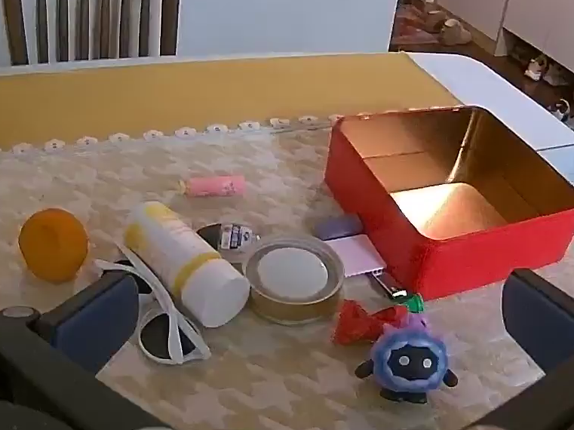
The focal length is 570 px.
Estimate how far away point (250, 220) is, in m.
0.49
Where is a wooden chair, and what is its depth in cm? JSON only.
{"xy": [92, 1], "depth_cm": 126.8}
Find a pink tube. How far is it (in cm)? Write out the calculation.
Pixel: (216, 187)
Edge pixels: (183, 186), (247, 186)
Size in pixels = 247 - 183 = 64 px
Actual size ~ 5.8 cm
Depth = focal length * actual size / size in pixels = 570 * 5.8 / 64 = 51.7 cm
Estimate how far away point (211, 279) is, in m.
0.37
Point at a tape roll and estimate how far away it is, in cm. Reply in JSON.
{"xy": [296, 280], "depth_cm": 41.3}
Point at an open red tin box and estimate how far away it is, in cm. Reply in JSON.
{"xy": [479, 250], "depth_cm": 42.1}
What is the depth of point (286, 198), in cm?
52.7
